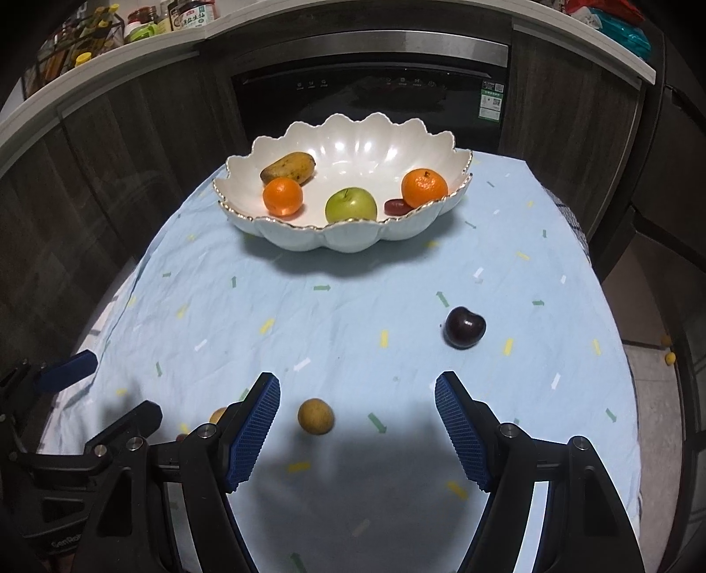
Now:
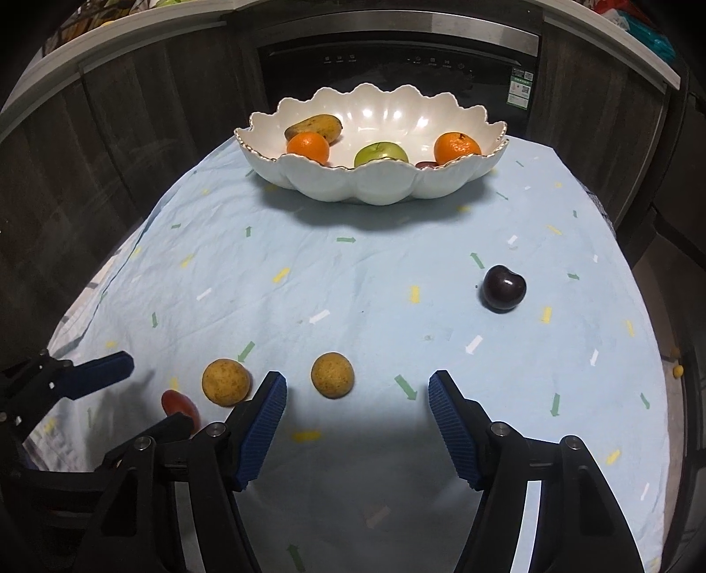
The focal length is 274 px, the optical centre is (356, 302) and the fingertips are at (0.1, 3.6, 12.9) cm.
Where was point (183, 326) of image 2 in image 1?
[186, 376]
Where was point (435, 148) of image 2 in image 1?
[402, 186]
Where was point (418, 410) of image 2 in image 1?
[389, 441]
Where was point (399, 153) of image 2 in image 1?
[367, 199]
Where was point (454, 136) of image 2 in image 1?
[420, 173]
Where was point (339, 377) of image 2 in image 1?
[320, 420]
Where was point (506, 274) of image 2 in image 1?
[466, 315]
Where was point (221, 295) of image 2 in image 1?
[216, 347]
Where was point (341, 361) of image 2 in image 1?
[321, 406]
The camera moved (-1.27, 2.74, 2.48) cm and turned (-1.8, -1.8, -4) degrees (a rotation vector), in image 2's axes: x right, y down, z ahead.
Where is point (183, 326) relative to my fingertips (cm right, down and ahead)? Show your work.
In image 1: (186, 376)
Lens distortion: too large to triangulate
Depth ≈ 16.8 cm
Right of the camera ≈ -12.4 cm
Down from the camera ≈ 1.7 cm
Offset = (right, down, depth) - fingertips = (-12.4, 1.7, 16.8) - (0.1, 3.6, 12.9) = (-12.5, -1.9, 3.9) cm
Between the fingers? no
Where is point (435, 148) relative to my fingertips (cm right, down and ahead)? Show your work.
In image 1: (402, 186)
Lens distortion: too large to triangulate
Depth ≈ 22.0 cm
Right of the camera ≈ 7.4 cm
Down from the camera ≈ -14.5 cm
Offset = (right, down, depth) - fingertips = (7.4, -14.5, 22.0) - (0.1, 3.6, 12.9) = (7.3, -18.1, 9.1) cm
Between the fingers? no
